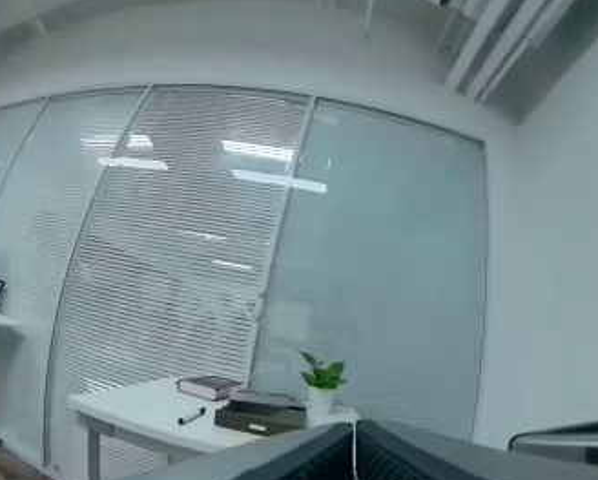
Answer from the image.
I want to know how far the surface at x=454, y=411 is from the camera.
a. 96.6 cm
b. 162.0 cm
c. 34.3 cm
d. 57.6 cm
a.
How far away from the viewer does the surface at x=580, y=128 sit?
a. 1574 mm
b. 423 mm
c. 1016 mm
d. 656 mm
c.
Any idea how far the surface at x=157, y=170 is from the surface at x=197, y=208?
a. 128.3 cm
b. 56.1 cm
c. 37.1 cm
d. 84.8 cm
c.
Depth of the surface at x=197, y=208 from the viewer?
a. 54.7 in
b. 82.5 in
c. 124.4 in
a.
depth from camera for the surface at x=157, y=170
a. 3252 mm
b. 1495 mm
b.
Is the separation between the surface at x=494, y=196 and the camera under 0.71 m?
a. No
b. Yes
a.
